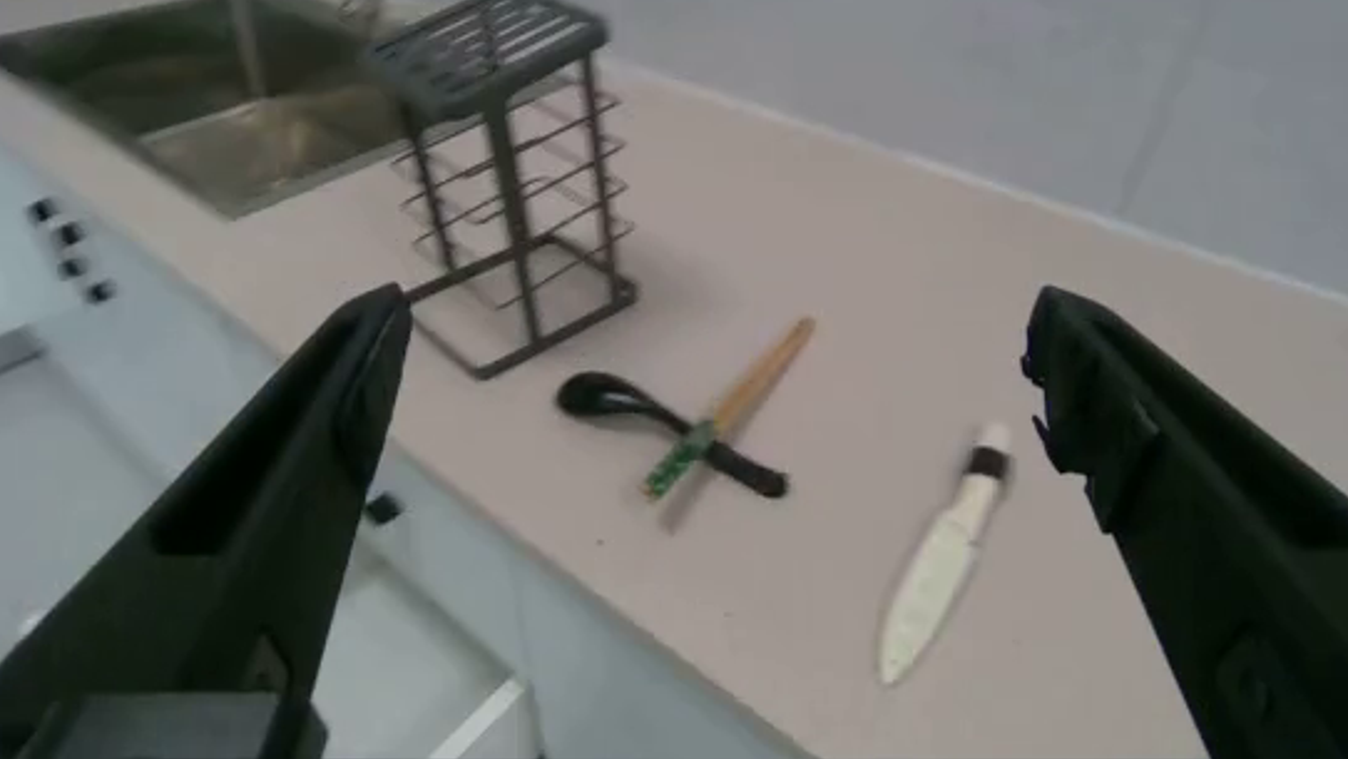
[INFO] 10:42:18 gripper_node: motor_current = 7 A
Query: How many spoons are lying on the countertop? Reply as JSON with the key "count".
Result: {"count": 1}
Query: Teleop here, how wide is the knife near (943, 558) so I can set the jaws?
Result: 31 mm
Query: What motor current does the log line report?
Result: 7 A
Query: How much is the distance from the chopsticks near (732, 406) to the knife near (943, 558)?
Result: 159 mm
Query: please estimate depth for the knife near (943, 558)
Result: 446 mm
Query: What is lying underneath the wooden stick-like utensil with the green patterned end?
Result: A black spoon is lying underneath it.
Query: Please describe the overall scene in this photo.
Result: The photo looks down at a pale kitchen counter with a metal sink at the far left and a dark wire rack standing near it. Some utensils are laid out on the counter, with white cabinetry below and a light grey wall behind. Two black gripper fingers reach in from the left and right sides.
